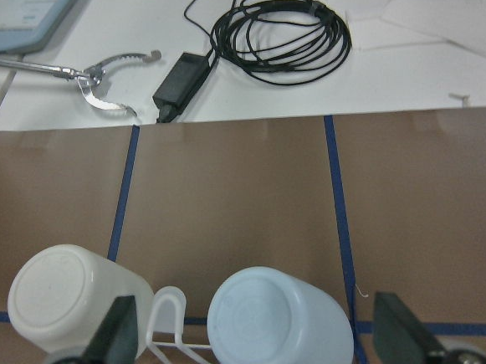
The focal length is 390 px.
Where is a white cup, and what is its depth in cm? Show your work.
Position in the image: (65, 289)
Edges: (72, 346), (88, 250)
Size in the image = √((88 − 72)² + (346 − 250)²) = 97 px
True size ≈ 5.6 cm
Depth = focal length × true size / size in the image = 390 × 5.6 / 97 = 22.5 cm
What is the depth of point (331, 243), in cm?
37.9
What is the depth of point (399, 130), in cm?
43.6
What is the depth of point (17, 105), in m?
0.67
